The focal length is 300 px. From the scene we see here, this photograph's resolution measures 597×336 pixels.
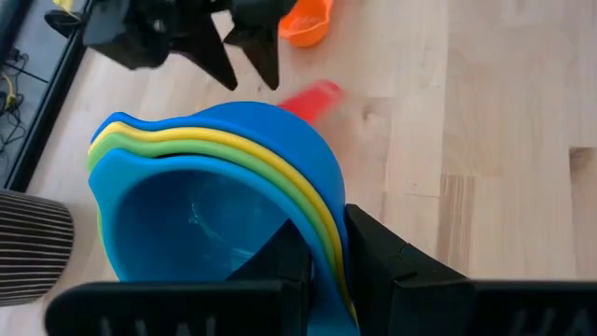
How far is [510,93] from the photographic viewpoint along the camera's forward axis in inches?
10.50

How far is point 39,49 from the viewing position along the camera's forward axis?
1.891 metres

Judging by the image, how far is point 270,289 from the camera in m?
0.035

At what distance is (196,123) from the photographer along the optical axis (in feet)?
0.250

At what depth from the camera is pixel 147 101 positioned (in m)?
0.405

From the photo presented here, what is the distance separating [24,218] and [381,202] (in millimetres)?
374

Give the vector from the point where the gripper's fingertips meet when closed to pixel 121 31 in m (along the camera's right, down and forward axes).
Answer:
(-0.109, -0.096, 0.055)

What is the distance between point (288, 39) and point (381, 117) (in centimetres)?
13.5

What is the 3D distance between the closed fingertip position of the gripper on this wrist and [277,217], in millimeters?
21

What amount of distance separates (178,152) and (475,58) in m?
0.306

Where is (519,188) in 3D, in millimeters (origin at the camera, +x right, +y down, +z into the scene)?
(176, 14, 242)

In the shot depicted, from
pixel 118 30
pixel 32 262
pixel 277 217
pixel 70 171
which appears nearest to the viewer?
pixel 277 217

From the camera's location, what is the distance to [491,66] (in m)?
0.280

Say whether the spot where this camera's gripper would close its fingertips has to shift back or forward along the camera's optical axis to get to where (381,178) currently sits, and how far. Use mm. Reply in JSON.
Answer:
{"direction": "forward", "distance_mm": 168}

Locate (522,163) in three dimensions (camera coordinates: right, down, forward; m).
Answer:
(0.183, -0.006, 0.246)

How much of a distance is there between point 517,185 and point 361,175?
12.6cm

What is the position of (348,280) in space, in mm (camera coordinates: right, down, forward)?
(14, 31, 86)

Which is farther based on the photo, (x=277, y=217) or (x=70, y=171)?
(x=70, y=171)

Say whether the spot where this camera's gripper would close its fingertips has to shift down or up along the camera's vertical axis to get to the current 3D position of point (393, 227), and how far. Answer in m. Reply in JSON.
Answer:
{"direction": "down", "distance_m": 0.030}

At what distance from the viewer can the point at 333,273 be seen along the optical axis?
0.080 metres

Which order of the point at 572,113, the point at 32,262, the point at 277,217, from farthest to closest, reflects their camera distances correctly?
the point at 32,262 > the point at 572,113 > the point at 277,217

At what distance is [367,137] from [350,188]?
0.053m

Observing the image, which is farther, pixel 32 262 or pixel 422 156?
pixel 32 262

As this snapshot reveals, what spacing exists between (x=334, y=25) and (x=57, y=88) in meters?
0.428

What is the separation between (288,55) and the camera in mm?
356

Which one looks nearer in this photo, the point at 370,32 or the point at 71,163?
the point at 370,32

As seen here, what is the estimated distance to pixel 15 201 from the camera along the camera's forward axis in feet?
1.057
